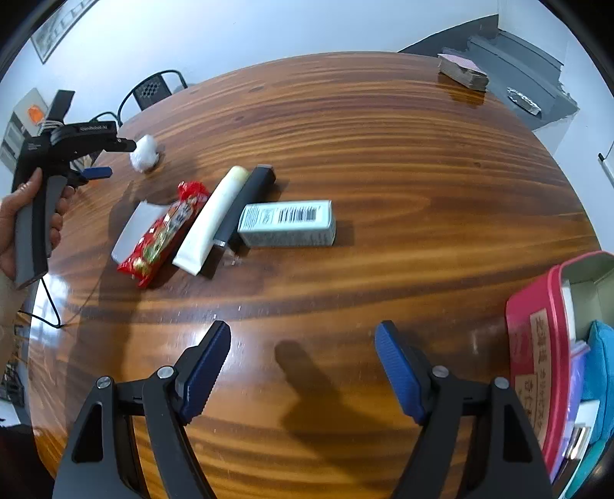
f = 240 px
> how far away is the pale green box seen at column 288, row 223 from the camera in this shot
Around 15.6 centimetres.
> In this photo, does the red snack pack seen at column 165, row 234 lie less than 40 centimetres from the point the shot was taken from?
yes
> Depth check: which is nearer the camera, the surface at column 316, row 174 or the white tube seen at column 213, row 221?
The nearer one is the white tube seen at column 213, row 221.
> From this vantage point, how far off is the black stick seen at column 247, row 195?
The camera is 18.2 centimetres from the black stick seen at column 247, row 195.
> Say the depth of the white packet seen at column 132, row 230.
I'd estimate 19.9 centimetres.
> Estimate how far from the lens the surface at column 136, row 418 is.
It's roughly 13.1 centimetres from the lens.
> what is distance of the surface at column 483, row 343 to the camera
11.9 centimetres.
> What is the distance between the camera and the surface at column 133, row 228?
Approximately 20.0 centimetres.
